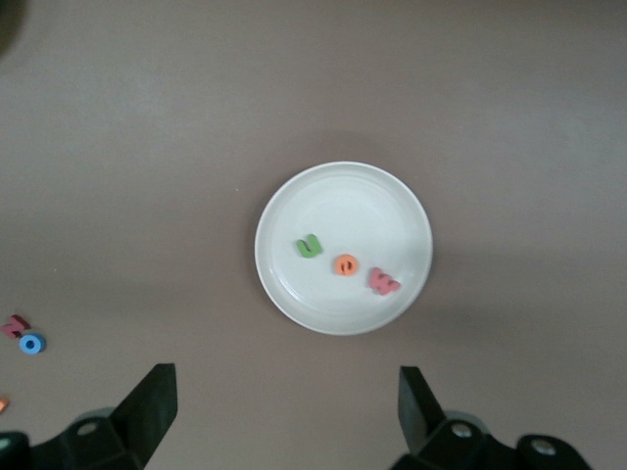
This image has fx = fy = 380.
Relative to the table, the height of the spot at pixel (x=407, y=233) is 0.6 in.
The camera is 17.4 in above the table.
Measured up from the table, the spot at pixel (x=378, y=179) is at 0.7 in.
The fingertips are 11.4 in off the table.
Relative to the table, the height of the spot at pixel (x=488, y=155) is 0.0 in.
